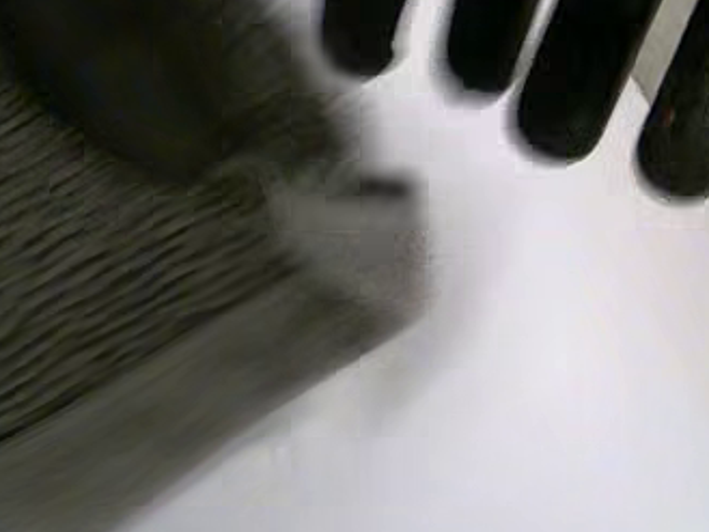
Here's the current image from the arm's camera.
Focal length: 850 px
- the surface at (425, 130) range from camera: 313 millimeters
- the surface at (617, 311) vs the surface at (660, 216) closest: the surface at (617, 311)
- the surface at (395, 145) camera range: 296 millimeters
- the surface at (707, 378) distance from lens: 368 millimeters
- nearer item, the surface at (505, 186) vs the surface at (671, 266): the surface at (505, 186)
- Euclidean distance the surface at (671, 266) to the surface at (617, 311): 74 millimeters
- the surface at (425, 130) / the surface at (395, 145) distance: 23 millimeters
